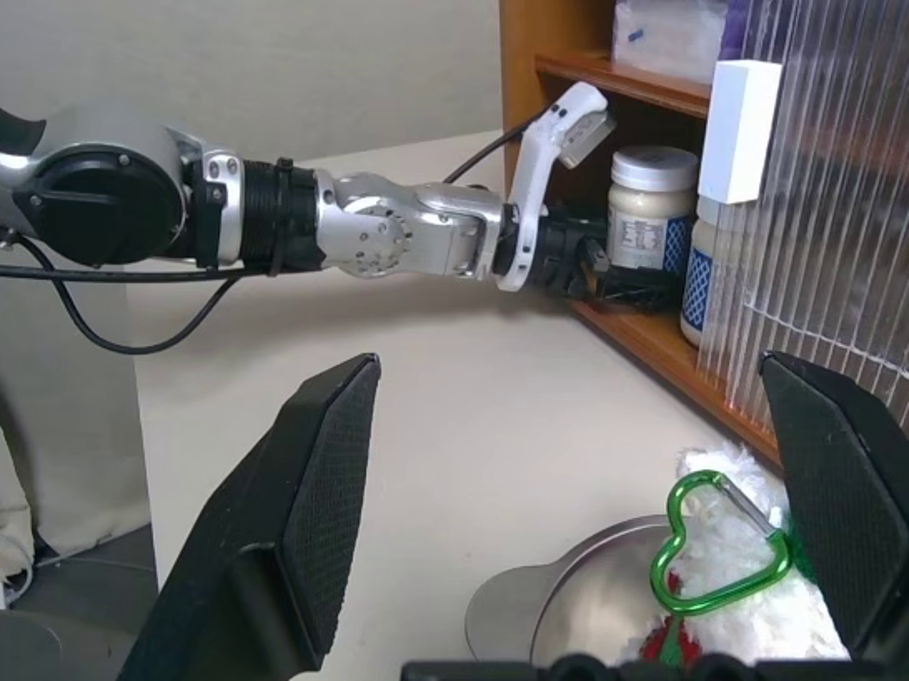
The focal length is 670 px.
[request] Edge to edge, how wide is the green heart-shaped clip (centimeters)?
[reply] 4.0 cm, roughly.
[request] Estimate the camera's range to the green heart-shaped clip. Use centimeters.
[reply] Maybe 19.2 cm.
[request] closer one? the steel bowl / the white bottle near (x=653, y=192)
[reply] The closer one is the steel bowl.
